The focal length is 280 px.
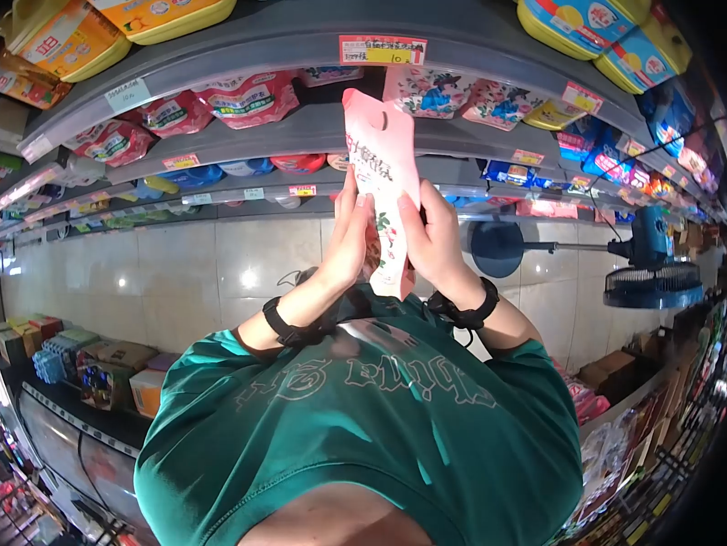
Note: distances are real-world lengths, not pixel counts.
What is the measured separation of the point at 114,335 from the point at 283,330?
2.06m

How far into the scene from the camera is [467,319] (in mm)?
352

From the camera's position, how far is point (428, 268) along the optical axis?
30.7cm

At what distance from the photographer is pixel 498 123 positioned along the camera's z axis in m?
0.50

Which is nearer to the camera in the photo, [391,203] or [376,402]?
[376,402]

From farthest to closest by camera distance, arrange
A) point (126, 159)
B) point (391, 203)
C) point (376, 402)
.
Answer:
point (126, 159) → point (391, 203) → point (376, 402)

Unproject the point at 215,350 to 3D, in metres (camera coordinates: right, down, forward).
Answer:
(-0.194, 0.106, 0.326)

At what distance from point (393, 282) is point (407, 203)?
129 mm

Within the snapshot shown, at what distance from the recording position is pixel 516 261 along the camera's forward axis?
1497 mm

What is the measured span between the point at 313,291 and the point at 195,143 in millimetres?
439

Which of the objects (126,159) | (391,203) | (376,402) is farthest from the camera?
(126,159)

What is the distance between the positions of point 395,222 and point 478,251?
129.3 centimetres

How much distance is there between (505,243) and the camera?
1.47m

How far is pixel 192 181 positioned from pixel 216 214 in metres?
0.44

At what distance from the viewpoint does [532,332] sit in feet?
1.14

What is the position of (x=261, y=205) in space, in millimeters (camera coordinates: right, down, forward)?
(-482, -324, 1249)

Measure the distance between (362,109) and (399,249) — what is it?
0.17m

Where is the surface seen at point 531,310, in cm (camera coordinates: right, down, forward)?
(107.8, 24.5, 154.8)

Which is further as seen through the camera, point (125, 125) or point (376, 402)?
point (125, 125)

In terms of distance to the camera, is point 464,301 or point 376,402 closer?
point 376,402

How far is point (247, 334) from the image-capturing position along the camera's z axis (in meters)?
0.35

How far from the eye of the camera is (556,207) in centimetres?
129.0

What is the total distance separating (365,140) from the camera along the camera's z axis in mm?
294
